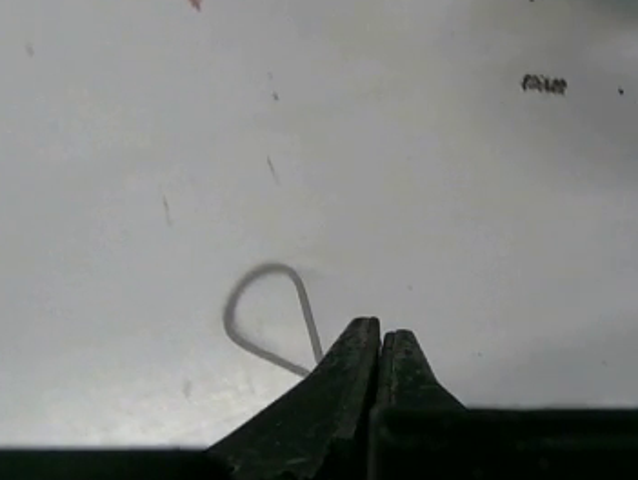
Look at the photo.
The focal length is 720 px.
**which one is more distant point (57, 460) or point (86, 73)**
Point (86, 73) sits farther back.

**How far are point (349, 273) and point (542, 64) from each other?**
Around 17.9 centimeters.

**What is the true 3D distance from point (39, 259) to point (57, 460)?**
41.1 centimeters or so.

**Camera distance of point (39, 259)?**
Looks like 42.1 centimeters.

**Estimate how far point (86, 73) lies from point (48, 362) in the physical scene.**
I get 17.1 centimeters.

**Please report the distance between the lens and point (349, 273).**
Depth: 41.0 centimeters.

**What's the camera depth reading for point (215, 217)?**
Its depth is about 42.2 centimeters.

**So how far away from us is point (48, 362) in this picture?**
Depth: 40.8 centimeters.

